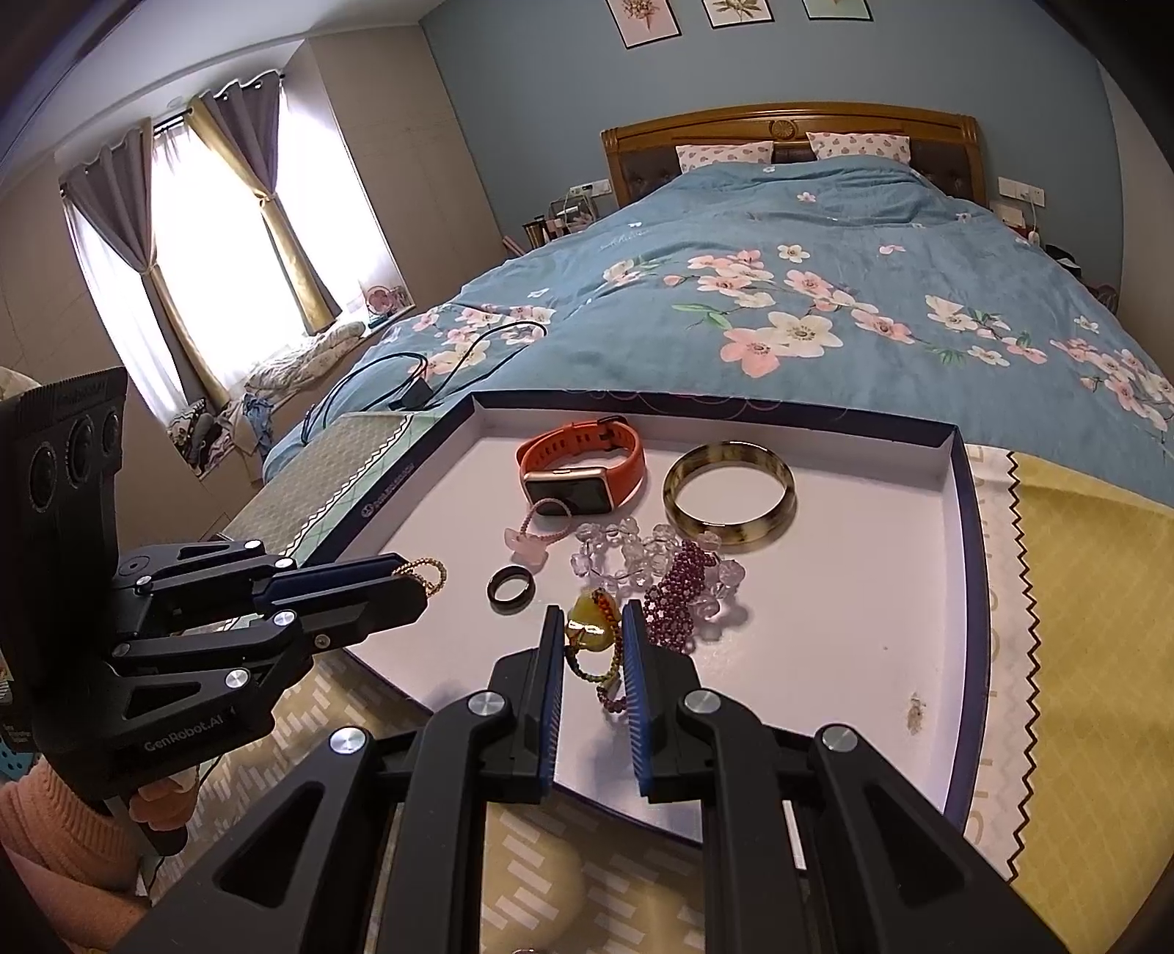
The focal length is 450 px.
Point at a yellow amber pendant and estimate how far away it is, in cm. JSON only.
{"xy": [588, 630], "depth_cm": 12.2}
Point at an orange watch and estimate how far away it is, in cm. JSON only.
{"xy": [588, 492], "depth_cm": 21.2}
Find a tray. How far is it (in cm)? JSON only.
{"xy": [858, 614], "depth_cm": 14.5}
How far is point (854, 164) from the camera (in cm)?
108.0
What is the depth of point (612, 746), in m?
0.139
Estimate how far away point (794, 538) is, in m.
0.179
